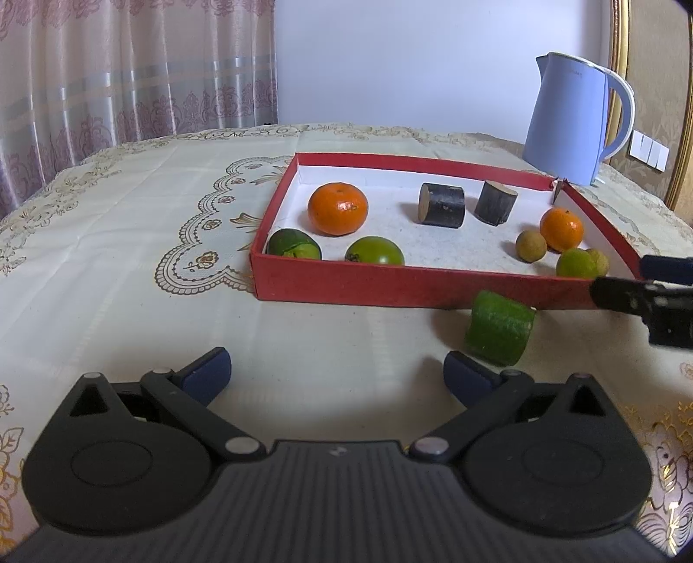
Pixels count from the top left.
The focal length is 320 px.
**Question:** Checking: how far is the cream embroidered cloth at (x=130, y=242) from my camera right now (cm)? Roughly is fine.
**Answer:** ~24 cm

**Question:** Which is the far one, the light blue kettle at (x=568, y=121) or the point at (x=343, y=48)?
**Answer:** the point at (x=343, y=48)

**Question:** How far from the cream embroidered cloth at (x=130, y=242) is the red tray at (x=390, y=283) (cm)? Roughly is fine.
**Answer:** ~22 cm

